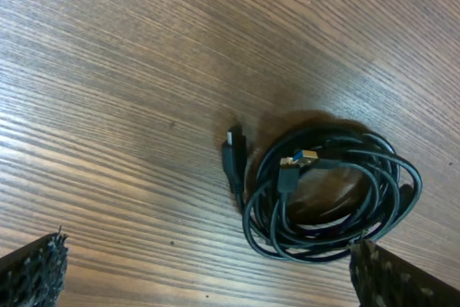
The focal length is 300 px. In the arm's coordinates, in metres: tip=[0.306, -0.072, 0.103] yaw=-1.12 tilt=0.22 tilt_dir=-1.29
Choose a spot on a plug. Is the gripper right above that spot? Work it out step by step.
Plug: at (234, 153)
Where the gripper would land: (173, 114)
Gap right in the picture: about 0.038 m
Gap up in the picture: about -0.024 m
Picture right, in the arm's axes = (cos(yaw), sin(yaw)) = (cos(-1.12), sin(-1.12)) = (0.436, -0.900)
Picture up, in the arm's axes = (-sin(yaw), cos(yaw)) = (0.900, 0.436)
Move = gap right * picture right + gap up * picture up = 0.038 * (0.436, -0.900) + (-0.024) * (0.900, 0.436) = (-0.005, -0.045) m
Goal = tip + move = (0.306, -0.072) + (-0.005, -0.045) = (0.301, -0.117) m
Distance to move = sqrt((-0.005)^2 + (-0.045)^2) = 0.045 m
Lined up (within 0.02 m)? 0.045 >= 0.02, so no
